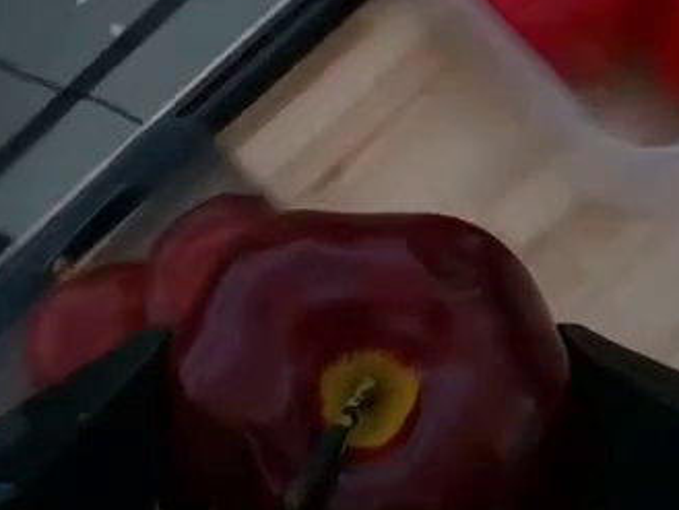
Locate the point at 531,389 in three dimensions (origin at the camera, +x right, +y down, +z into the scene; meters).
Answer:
(0.023, 0.016, 0.081)

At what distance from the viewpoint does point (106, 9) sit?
1596 millimetres

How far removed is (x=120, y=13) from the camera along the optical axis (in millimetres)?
1576

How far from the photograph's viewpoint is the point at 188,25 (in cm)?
152.6

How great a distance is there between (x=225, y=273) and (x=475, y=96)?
0.244 metres

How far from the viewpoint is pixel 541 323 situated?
8.8cm

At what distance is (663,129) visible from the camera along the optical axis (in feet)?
0.911

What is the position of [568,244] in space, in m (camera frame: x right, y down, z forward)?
(0.094, -0.004, 0.278)

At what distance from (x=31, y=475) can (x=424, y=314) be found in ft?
0.152

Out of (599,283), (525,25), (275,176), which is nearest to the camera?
(525,25)

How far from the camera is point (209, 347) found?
0.280ft

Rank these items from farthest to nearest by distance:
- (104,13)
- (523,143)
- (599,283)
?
(104,13)
(523,143)
(599,283)

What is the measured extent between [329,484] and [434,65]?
277 mm

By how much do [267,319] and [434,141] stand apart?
240 mm

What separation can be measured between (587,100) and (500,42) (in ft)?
0.232

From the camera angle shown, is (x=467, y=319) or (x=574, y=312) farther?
(x=574, y=312)

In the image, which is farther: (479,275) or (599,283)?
(599,283)

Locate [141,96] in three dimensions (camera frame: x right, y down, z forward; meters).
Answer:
(-0.459, -0.367, 1.520)

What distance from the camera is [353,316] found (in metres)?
0.083

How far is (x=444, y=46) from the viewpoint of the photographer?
323mm

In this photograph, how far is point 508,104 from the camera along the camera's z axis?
30.4 centimetres

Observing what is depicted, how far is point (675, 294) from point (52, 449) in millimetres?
251
